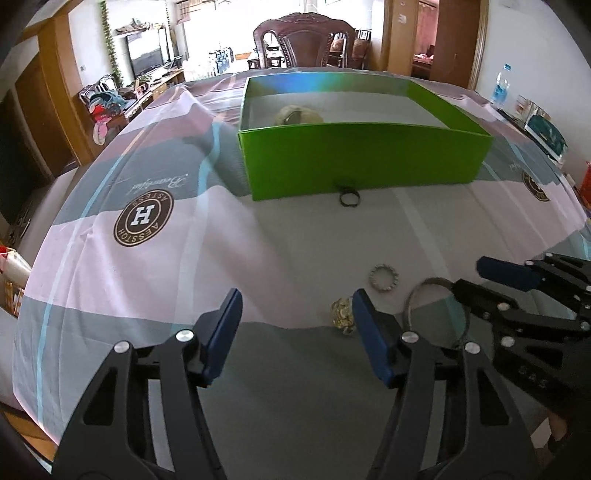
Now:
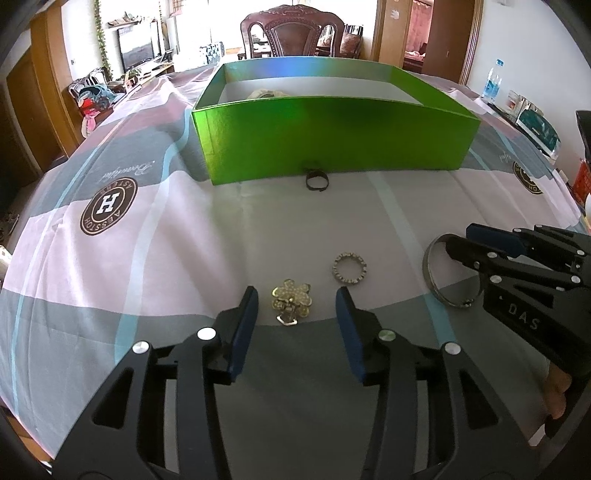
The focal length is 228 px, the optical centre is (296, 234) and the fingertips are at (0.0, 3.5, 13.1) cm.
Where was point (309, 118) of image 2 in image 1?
[340, 142]
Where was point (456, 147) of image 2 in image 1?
[472, 163]
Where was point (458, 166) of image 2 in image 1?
[472, 179]
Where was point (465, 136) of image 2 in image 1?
[480, 152]
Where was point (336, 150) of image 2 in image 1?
[366, 170]
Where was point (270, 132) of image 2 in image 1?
[308, 154]
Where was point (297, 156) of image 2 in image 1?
[330, 174]
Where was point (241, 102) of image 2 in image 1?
[282, 127]
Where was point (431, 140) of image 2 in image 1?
[449, 158]
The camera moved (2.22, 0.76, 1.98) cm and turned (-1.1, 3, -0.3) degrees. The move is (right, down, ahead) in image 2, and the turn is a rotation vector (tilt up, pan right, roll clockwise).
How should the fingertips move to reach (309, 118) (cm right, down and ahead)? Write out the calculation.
Match in image 1: (340, 142)
Lens distortion: too large to triangulate
Depth ≈ 15.0 cm
Right of the camera ≈ 1.0 cm
Down from the camera ≈ -8.4 cm
Offset = (right, down, depth) - fingertips = (1.0, -8.4, 15.0) - (0.0, 3.5, 13.1) = (1.0, -11.9, 1.9) cm
Would closing now pinch that exact spot? no
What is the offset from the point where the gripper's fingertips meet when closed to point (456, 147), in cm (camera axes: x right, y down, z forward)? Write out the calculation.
Match in image 1: (472, 163)
Lens distortion: too large to triangulate
Depth ≈ 18.7 cm
Right of the camera ≈ 17.3 cm
Down from the camera ≈ -9.3 cm
Offset = (right, down, depth) - fingertips = (17.3, -9.3, 18.7) - (0.0, 3.5, 13.1) = (17.3, -12.8, 5.6) cm
Would closing now pinch that exact spot? no
